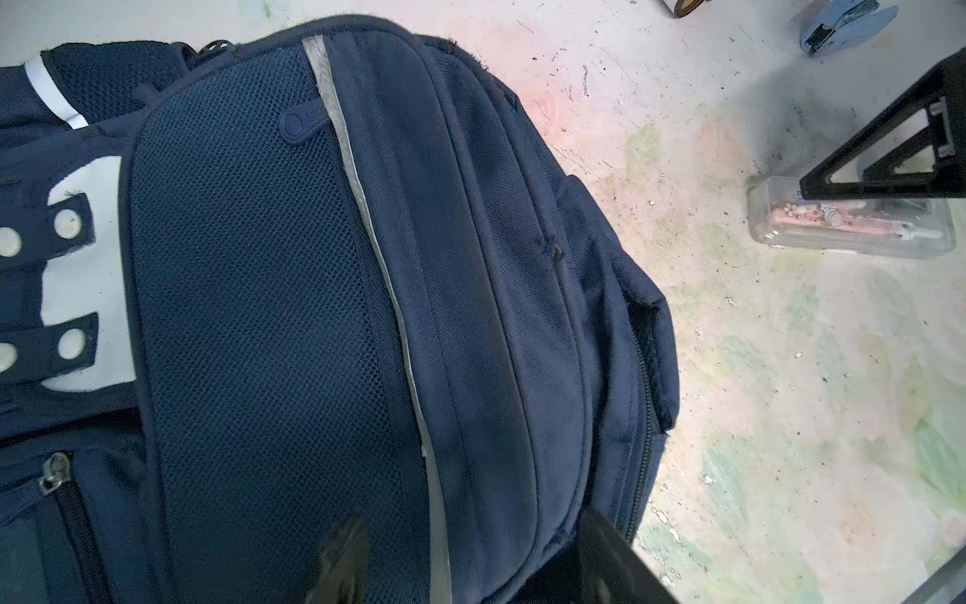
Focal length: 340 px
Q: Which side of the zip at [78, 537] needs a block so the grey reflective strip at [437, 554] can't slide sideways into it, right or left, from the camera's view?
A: Right.
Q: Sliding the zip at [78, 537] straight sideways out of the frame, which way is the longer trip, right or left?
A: Right.
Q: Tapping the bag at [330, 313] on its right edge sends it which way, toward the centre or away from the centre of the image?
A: Away from the centre.
